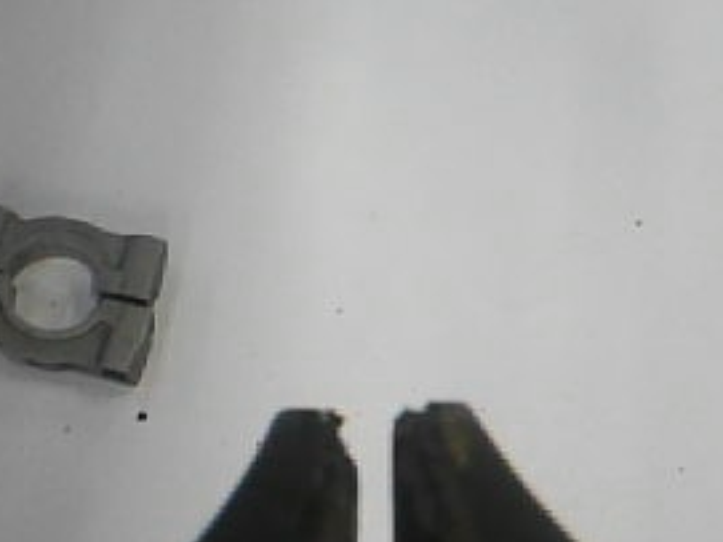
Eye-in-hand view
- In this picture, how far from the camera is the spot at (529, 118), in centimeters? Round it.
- 40 centimeters
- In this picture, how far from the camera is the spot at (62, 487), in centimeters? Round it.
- 33 centimeters
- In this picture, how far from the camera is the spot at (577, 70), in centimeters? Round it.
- 40 centimeters
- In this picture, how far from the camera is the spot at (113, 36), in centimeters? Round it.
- 39 centimeters
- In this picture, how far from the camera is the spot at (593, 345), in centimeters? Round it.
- 37 centimeters
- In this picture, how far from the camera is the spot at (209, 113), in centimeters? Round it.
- 38 centimeters
